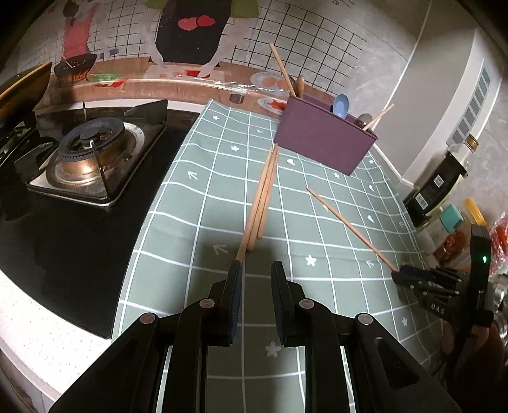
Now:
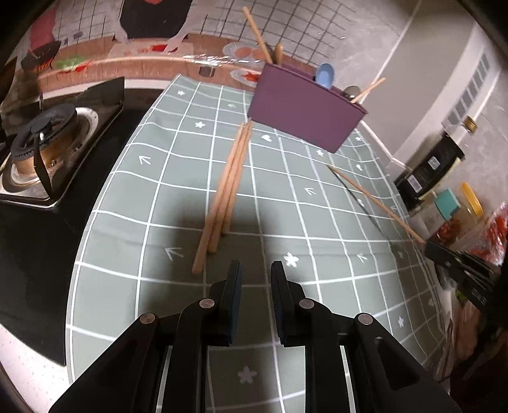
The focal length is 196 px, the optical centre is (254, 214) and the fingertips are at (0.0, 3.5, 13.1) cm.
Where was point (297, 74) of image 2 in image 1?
[316, 106]
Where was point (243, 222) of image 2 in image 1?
[273, 229]
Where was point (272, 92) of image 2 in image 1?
[296, 122]
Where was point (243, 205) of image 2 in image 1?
[273, 216]
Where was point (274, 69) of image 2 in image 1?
[297, 102]
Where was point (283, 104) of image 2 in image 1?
[305, 133]
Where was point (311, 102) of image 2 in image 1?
[329, 131]
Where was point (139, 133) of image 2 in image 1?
[184, 152]
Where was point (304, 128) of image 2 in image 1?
[323, 153]
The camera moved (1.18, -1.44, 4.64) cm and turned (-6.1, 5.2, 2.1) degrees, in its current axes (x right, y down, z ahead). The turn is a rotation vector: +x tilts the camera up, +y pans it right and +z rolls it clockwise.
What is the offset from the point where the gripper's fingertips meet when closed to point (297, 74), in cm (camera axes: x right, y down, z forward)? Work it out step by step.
Match in image 1: (316, 106)
Lens distortion: too large to triangulate
Depth ≈ 22.7 cm
Right of the camera ≈ 6.2 cm
Down from the camera ≈ -20.4 cm
Offset = (right, down, depth) − fingertips = (6.2, -20.4, 22.7) − (0.0, 3.5, 13.1) = (6.2, -23.9, 9.6) cm
Is that point where the fingertips would close? no
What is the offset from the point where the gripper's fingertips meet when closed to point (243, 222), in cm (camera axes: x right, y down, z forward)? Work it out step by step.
Match in image 1: (273, 229)
Lens distortion: too large to triangulate
Depth ≈ 18.0 cm
Right of the camera = (x − centre x) × depth ÷ focal length = (243 − 254) × 18.0 ÷ 196 = -1.0 cm
Down from the camera = (y − centre y) × depth ÷ focal length = (222 − 214) × 18.0 ÷ 196 = 0.7 cm
Offset = (right, down, depth) − fingertips = (-1.0, 0.7, 18.0) − (0.0, 3.5, 13.1) = (-1.0, -2.8, 4.9) cm
Is that point where the fingertips would close? no
